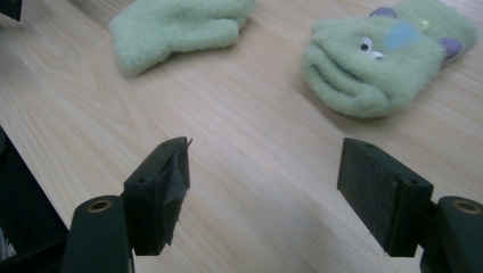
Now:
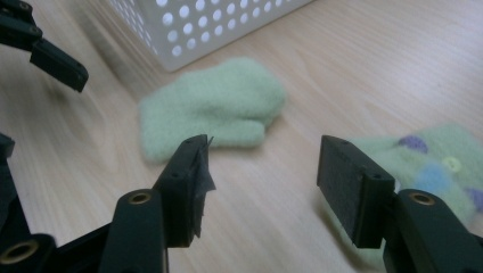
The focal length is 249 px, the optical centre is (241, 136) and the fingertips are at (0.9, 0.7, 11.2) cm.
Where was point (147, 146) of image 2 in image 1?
[123, 54]
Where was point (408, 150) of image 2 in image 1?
[378, 17]
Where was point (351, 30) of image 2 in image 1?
out of view
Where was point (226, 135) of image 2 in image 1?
[200, 37]
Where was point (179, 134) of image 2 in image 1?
[154, 39]
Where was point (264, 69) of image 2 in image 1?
out of view
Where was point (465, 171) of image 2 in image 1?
[433, 27]
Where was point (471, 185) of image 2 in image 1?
[439, 37]
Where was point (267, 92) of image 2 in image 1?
out of view
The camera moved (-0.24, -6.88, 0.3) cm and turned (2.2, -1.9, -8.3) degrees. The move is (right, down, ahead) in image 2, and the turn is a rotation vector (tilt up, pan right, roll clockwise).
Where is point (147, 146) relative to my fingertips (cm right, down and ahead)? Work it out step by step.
Match in image 1: (123, 54)
Lens distortion: small
With the camera's turn undone = (123, 54) rotated by (-2.2, 1.9, 8.3) degrees = (146, 50)
Parallax in y = 50 − 146 = -96 px
Pixels from centre = 50 − 136 = -86 px
Depth = (focal length × move down − pixels from centre × move ahead) / parallax = (249 × (-6.88) − (-86) × 0.3) / (-96) = (-1713.12 − (-25.8)) / (-96) = -1687.32 / (-96) = 17.6 cm
Right of the camera = (x − centre x) × depth / focal length = (147 − 241) × 17.6 / 249 = -6.6 cm
Down from the camera = (y − centre y) × depth / focal length = (146 − 136) × 17.6 / 249 = 0.7 cm
From the fingertips = (right, down, depth) − fingertips = (-6.6, 0.7, 17.6) − (0.9, 0.7, 11.2) = (-7.5, 0.0, 6.4) cm
Between the fingers? no
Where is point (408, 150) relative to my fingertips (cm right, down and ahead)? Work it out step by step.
Match in image 1: (378, 17)
Lens distortion: small
With the camera's turn undone = (378, 17) rotated by (-2.2, 1.9, 8.3) degrees = (402, 48)
Parallax in y = 48 − 150 = -102 px
Pixels from centre = 48 − 136 = -88 px
Depth = (focal length × move down − pixels from centre × move ahead) / parallax = (249 × (-6.88) − (-88) × 0.3) / (-102) = (-1713.12 − (-26.4)) / (-102) = -1686.72 / (-102) = 16.5 cm
Right of the camera ≈ 11.2 cm
Down from the camera ≈ 1.0 cm
From the fingertips = (right, down, depth) − fingertips = (11.2, 1.0, 16.5) − (0.9, 0.7, 11.2) = (10.3, 0.3, 5.3) cm
Between the fingers? no
